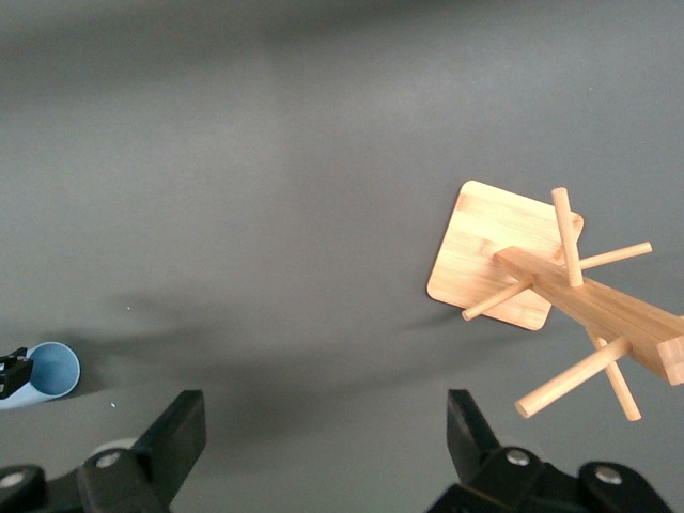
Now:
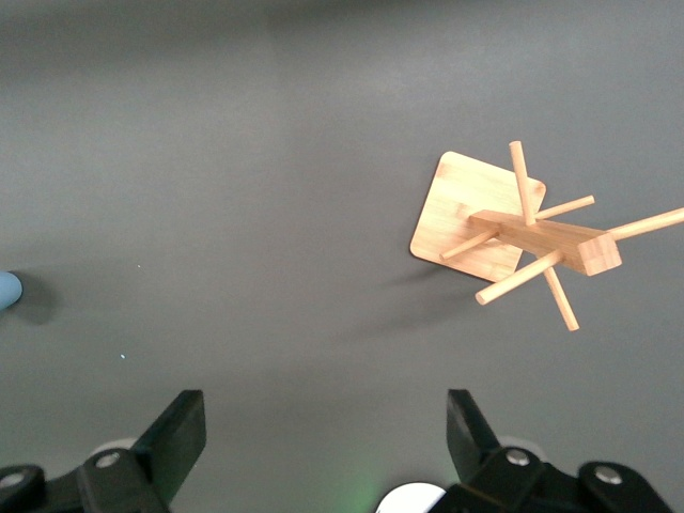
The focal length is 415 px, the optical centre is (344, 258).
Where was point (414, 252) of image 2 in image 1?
[431, 294]
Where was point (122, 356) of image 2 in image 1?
[112, 405]
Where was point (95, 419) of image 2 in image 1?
hidden
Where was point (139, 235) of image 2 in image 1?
[128, 275]
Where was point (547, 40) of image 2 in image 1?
[585, 51]
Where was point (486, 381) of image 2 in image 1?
[515, 436]
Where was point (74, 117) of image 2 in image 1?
[56, 147]
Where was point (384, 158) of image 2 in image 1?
[396, 189]
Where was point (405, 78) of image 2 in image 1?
[420, 98]
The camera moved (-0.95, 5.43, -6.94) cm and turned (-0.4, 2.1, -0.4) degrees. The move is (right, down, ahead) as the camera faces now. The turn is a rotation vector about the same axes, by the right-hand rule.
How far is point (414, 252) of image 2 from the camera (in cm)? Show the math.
In image 1: (431, 294)
Lens distortion: small
With the camera's turn undone = (431, 294) rotated by (0.4, -2.1, 0.4) degrees = (415, 291)
Parallax in y = 291 - 252 = 39 px
Pixels from centre = 291 - 258 = 33 px
Depth = (focal length * move down - pixels from centre * move ahead) / parallax = (415 * 5.43 - 33 * (-6.94)) / 39 = (2253.45 - (-229.02)) / 39 = 2482.47 / 39 = 63.7 cm
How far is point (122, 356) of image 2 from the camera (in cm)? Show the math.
In image 1: (112, 405)
Lens distortion: small
With the camera's turn undone = (112, 405) rotated by (0.4, -2.1, 0.4) degrees = (91, 403)
Parallax in y = 403 - 356 = 47 px
Pixels from centre = 403 - 258 = 145 px
Depth = (focal length * move down - pixels from centre * move ahead) / parallax = (415 * 5.43 - 145 * (-6.94)) / 47 = (2253.45 - (-1006.3)) / 47 = 3259.75 / 47 = 69.4 cm
